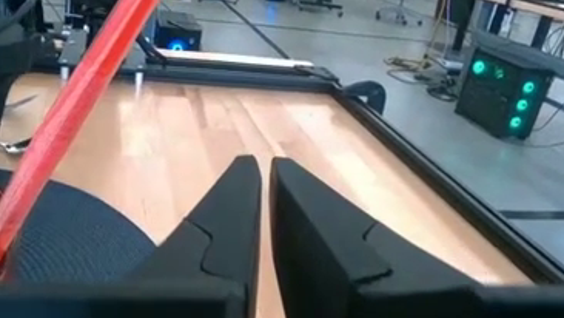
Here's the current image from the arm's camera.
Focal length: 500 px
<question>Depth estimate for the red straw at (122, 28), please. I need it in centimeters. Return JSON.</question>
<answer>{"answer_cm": 9.6}</answer>
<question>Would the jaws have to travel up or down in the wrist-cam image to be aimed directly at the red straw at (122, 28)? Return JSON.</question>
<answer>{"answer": "up"}</answer>
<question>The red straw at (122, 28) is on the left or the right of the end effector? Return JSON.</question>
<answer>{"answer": "left"}</answer>
